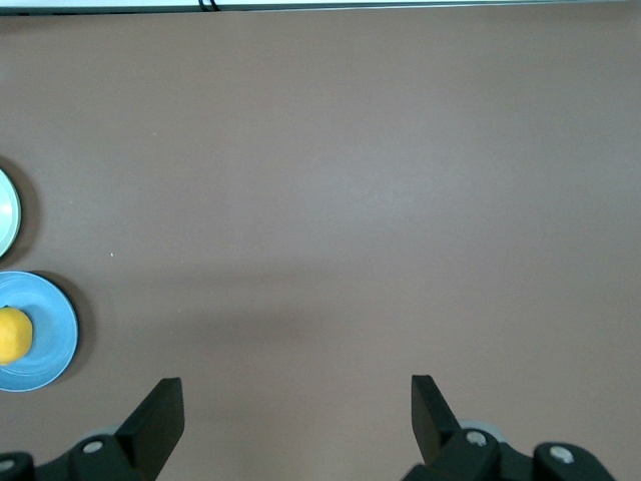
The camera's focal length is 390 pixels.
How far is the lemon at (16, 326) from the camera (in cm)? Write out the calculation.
Physical size: about 8.0 cm
Edge pixels: (16, 309), (16, 360)
Apparent size = 360 - 309 = 51 px
Distance from the camera = focal length * physical size / apparent size = 390 * 8.0 / 51 = 61.2 cm
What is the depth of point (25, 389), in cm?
63.2
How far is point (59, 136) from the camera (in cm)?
62.8
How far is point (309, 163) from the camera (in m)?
0.628
